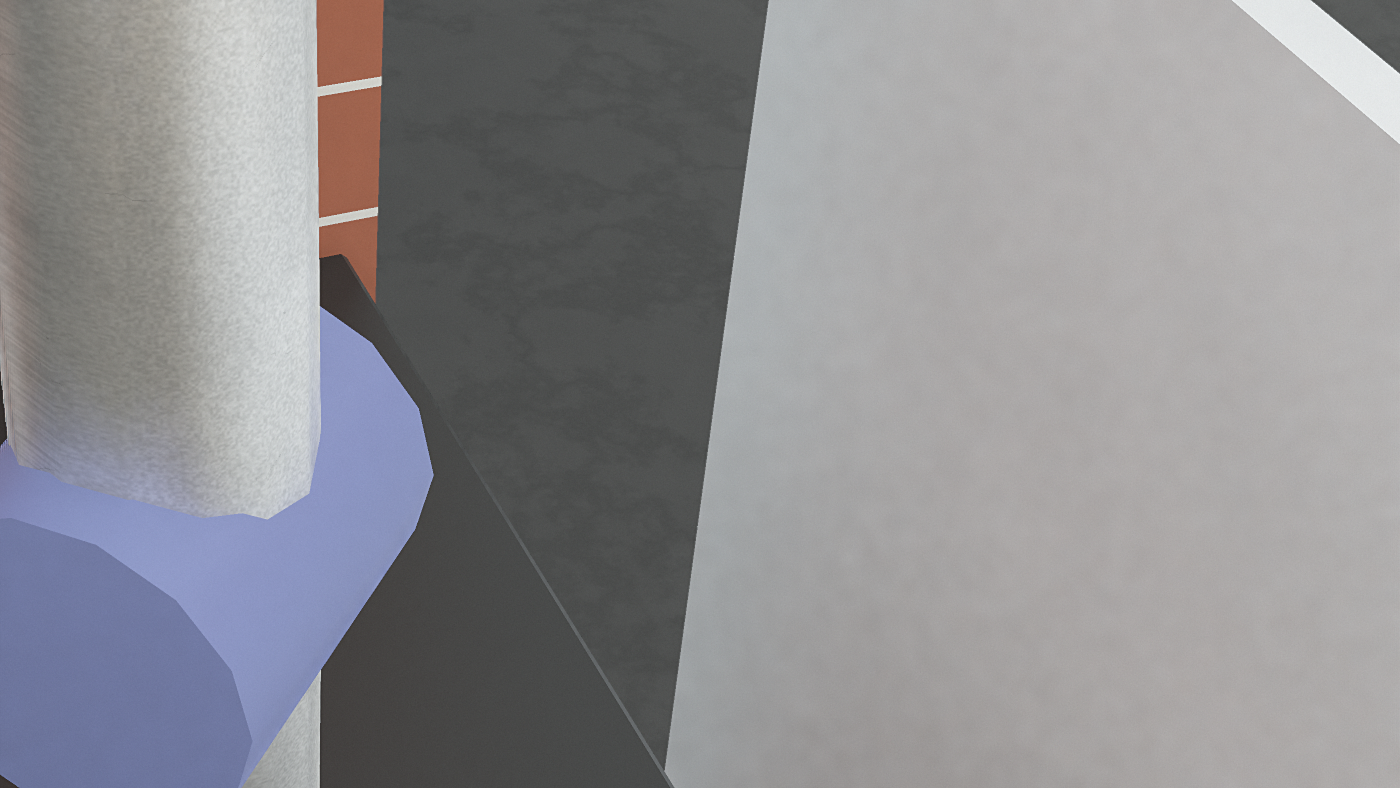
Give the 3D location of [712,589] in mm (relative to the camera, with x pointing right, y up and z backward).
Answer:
(5, -77, -1006)

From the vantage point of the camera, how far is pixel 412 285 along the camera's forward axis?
2.336 m

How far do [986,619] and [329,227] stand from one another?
0.241 meters

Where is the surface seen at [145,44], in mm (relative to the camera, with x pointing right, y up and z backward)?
(-78, 49, -359)

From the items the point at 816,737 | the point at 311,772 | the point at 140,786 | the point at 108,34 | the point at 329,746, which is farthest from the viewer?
the point at 816,737

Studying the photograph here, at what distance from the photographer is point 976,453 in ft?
2.612

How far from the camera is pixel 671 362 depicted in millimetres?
2287

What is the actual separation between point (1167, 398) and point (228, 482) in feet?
1.140

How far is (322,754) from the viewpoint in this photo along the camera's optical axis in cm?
65.1

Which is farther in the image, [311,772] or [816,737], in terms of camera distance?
[816,737]

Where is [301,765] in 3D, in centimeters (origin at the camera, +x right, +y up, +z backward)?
(-7.3, -6.8, -47.3)

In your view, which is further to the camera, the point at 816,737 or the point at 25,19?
the point at 816,737

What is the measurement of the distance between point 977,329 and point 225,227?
1.395 ft

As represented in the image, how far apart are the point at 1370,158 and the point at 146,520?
0.319 m

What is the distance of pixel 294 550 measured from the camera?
428 mm

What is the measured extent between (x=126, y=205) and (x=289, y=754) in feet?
0.428

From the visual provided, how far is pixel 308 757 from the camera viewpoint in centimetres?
47.5

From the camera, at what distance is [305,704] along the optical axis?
0.464 metres

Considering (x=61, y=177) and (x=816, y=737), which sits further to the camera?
(x=816, y=737)

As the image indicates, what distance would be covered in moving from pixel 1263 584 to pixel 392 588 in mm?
233

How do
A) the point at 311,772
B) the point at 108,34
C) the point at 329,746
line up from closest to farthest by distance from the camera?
1. the point at 108,34
2. the point at 311,772
3. the point at 329,746

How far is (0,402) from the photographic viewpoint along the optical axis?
744 millimetres

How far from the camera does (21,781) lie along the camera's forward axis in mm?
444
